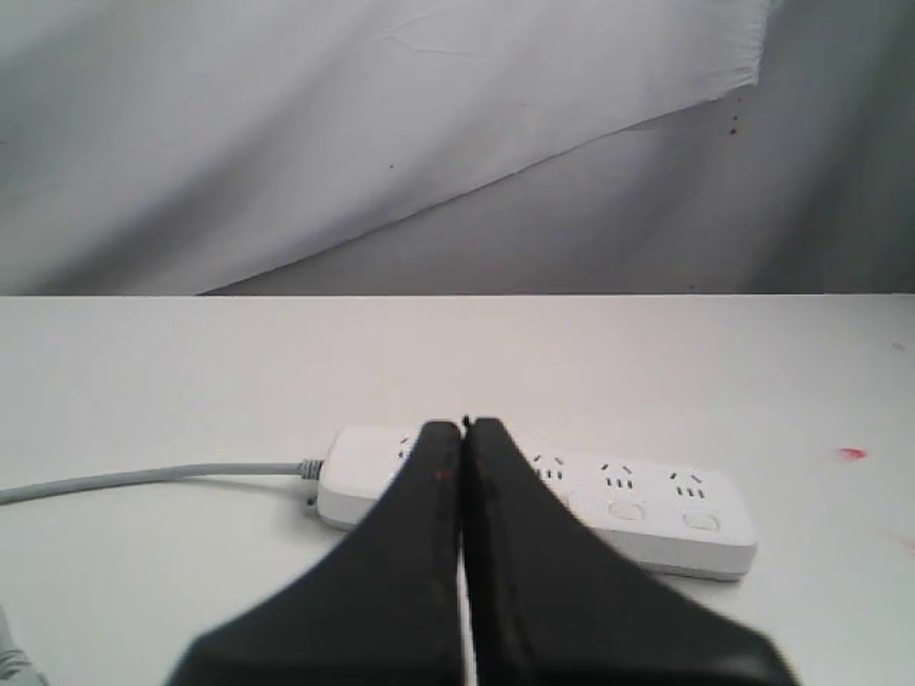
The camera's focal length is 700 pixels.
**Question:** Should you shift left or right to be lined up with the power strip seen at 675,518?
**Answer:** right

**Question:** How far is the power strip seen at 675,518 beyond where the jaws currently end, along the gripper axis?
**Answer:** ~22.8 centimetres

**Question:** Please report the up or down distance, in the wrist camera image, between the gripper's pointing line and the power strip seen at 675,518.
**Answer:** 17.4 centimetres down

